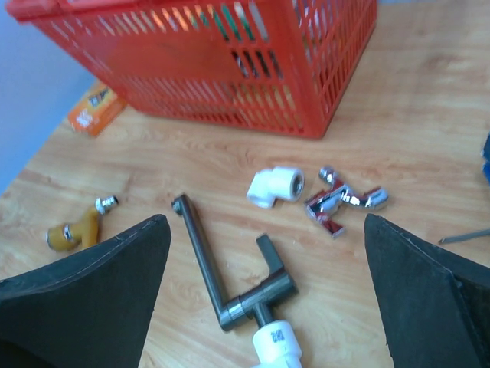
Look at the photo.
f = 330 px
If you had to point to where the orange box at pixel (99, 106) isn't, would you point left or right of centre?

right

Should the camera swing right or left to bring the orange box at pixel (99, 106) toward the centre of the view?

left

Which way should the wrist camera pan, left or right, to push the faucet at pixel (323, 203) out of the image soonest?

left

